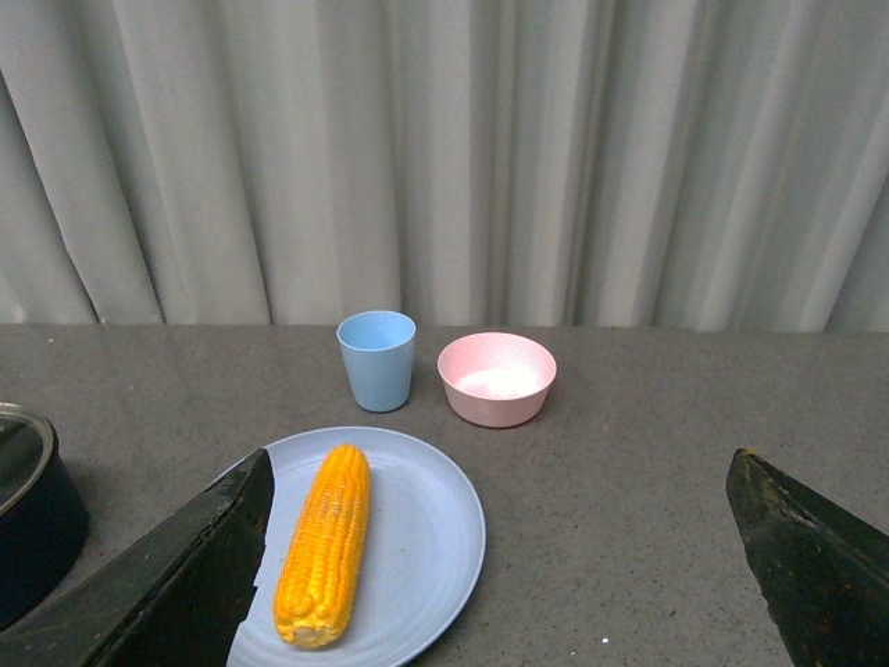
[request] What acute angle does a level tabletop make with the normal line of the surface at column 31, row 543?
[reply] 5°
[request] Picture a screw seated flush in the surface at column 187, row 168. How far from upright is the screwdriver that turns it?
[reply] 85°
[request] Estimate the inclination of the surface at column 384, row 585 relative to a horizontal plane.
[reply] 2°
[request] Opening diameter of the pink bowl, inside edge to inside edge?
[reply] 11.1 centimetres
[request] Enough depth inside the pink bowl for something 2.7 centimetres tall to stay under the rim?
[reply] yes
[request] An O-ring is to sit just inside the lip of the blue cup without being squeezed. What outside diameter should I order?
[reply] 7.1 centimetres
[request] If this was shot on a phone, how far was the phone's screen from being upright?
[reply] 30°
